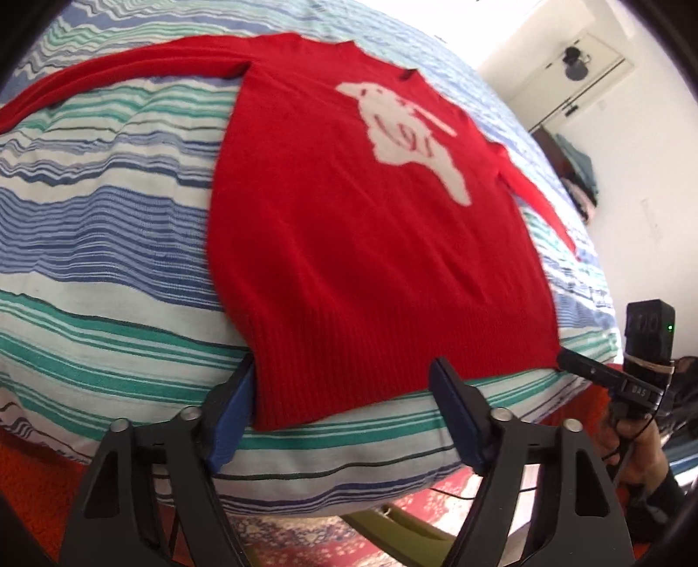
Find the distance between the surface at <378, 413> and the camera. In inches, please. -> Looks like 4.8 inches.
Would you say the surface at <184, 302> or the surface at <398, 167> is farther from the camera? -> Looks like the surface at <398, 167>.
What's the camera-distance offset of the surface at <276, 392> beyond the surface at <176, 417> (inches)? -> Looks like 1.3 inches.
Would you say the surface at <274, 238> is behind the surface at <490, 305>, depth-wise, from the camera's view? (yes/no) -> No.
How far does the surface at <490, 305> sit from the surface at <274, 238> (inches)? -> They're about 6.3 inches apart.
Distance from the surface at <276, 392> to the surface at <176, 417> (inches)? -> Roughly 1.7 inches.
